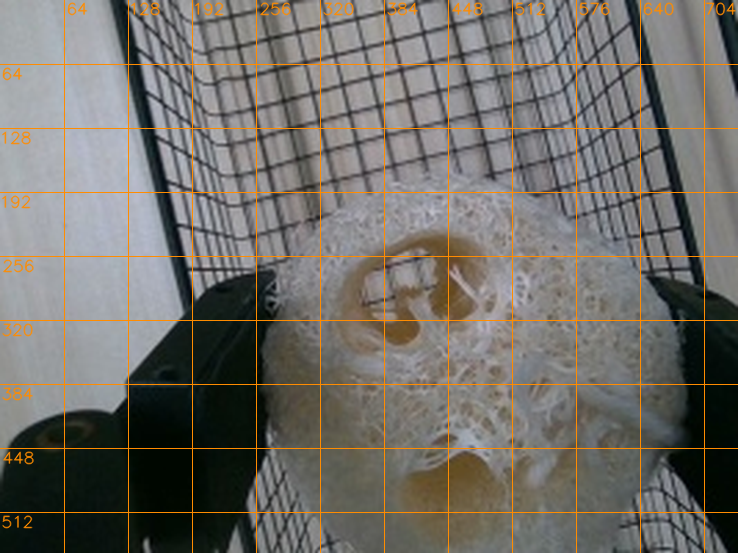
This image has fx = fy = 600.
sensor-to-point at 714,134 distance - 242 millimetres
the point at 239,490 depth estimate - 80 millimetres
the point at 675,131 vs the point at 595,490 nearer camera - the point at 595,490
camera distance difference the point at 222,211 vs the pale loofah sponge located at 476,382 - 175 millimetres
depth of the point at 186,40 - 253 millimetres
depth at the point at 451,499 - 79 millimetres
